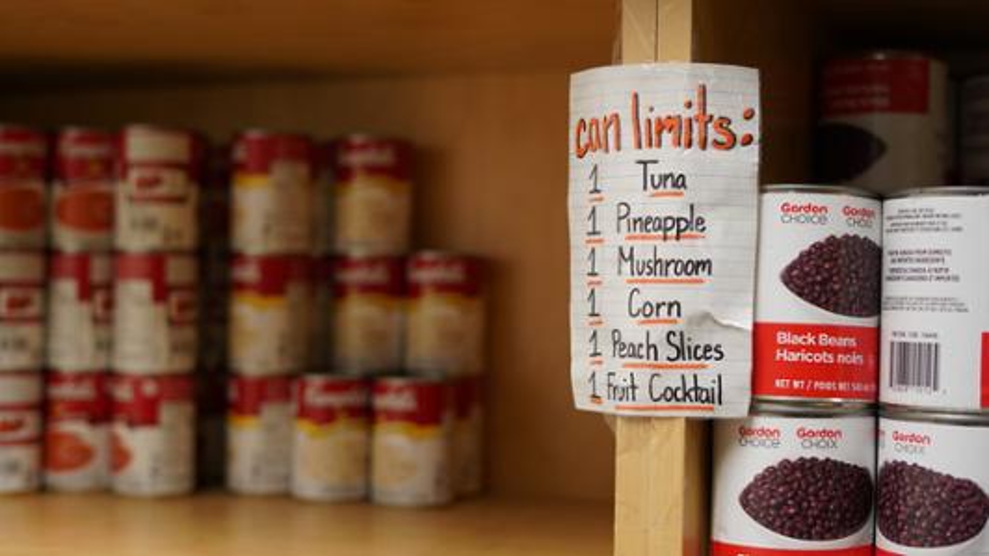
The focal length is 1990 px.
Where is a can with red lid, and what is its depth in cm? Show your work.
Location: (411, 441)
Opposite edges: (411, 378), (411, 504)
Span in pixels = 504 - 378 = 126 px
Physical span ≈ 9.5 cm
Distance = focal length * physical span / span in pixels = 1990 * 9.5 / 126 = 150.0 cm
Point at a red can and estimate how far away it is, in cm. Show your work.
Location: (82, 190)
Opposite edges: (82, 250), (84, 129)
Span in pixels = sqrt((84 - 82)^2 + (250 - 129)^2) = 121 px
Physical span ≈ 9.6 cm
Distance = focal length * physical span / span in pixels = 1990 * 9.6 / 121 = 157.9 cm
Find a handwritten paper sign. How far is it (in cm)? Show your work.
Location: (662, 238)
Opposite edges: (659, 413), (666, 64)
Span in pixels = sqrt((666 - 659)^2 + (413 - 64)^2) = 349 px
Physical span ≈ 20.4 cm
Distance = focal length * physical span / span in pixels = 1990 * 20.4 / 349 = 116.3 cm
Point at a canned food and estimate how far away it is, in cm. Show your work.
Location: (817, 294)
Opposite edges: (815, 398), (820, 186)
Span in pixels = sqrt((820 - 815)^2 + (398 - 186)^2) = 212 px
Physical span ≈ 12.4 cm
Distance = focal length * physical span / span in pixels = 1990 * 12.4 / 212 = 116.4 cm
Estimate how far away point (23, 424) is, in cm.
156.8
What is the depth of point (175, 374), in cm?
155.3
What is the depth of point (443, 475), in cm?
150.8
